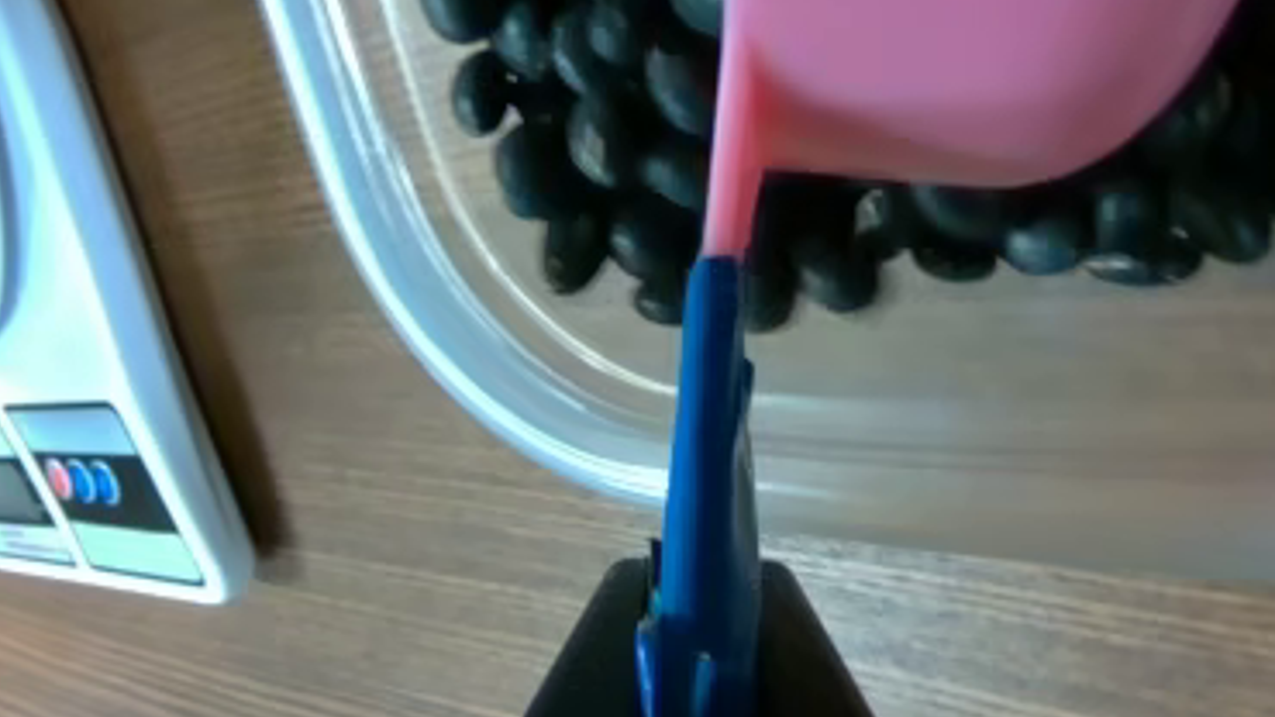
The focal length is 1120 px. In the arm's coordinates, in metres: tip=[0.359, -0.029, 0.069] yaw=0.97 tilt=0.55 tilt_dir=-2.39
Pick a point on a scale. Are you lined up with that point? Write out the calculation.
Scale: pixel (46, 408)
Spot straight below the gripper: (998, 300)
Error right in the image ≈ -0.245 m
Error up in the image ≈ -0.081 m
Image right, in the arm's axes = (cos(yaw), sin(yaw)) = (cos(0.97), sin(0.97)) = (0.565, 0.825)
Image up, in the arm's axes = (-sin(yaw), cos(yaw)) = (-0.825, 0.565)
Move = error right × image right + error up × image up = -0.245 × (0.565, 0.825) + (-0.081) × (-0.825, 0.565) = (-0.072, -0.248) m
New position = tip + move = (0.359, -0.029) + (-0.072, -0.248) = (0.287, -0.277) m
Length of the move = √((-0.072)² + (-0.248)²) = 0.258 m
Lined up (within 0.02 m)? 0.258 ≥ 0.02, so no
